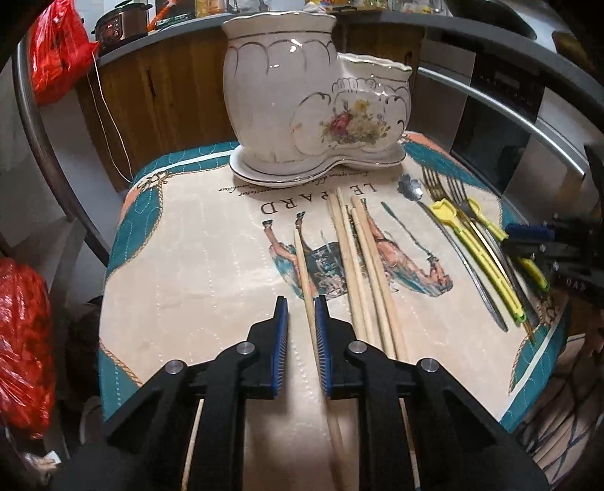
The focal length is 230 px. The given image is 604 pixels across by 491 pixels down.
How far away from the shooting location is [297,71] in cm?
11.9

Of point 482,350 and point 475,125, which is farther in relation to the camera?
point 475,125

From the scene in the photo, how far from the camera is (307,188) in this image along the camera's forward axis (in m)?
0.212

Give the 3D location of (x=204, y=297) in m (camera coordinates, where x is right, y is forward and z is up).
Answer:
(-0.061, 0.138, -0.032)

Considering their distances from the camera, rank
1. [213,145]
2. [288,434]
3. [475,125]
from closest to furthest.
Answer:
[288,434]
[213,145]
[475,125]

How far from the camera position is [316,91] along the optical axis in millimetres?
133

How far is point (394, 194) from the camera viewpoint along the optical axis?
0.212 m

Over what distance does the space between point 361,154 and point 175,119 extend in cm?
97.8

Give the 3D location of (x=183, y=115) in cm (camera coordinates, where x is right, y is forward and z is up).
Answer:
(-50.8, 80.6, 58.2)

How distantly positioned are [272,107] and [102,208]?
3.677 ft

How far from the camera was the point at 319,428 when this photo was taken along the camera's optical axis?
9.0 cm

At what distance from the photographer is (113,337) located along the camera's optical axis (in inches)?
4.41

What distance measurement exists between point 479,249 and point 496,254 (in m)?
0.029

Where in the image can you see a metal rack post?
(36,133)

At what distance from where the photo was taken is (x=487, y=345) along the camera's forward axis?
0.363 ft

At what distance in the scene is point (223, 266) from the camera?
154 millimetres

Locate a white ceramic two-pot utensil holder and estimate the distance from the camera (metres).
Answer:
[313, 98], 0.136 metres

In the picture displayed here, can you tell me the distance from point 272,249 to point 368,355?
4.30 inches

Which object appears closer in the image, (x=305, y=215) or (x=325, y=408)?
(x=325, y=408)
